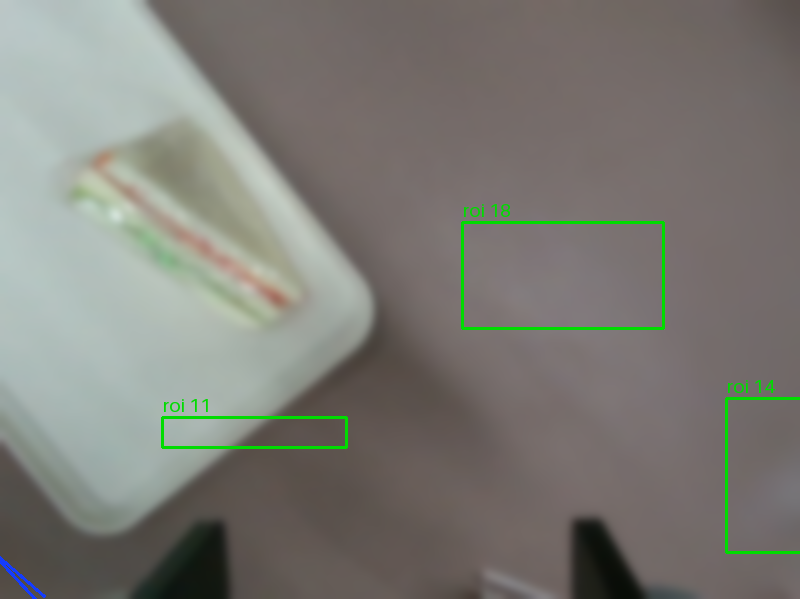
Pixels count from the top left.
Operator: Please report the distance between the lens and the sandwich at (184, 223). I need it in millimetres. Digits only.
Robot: 336
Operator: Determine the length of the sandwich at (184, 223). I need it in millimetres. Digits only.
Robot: 145
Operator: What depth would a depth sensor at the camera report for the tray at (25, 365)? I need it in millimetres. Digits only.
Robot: 427
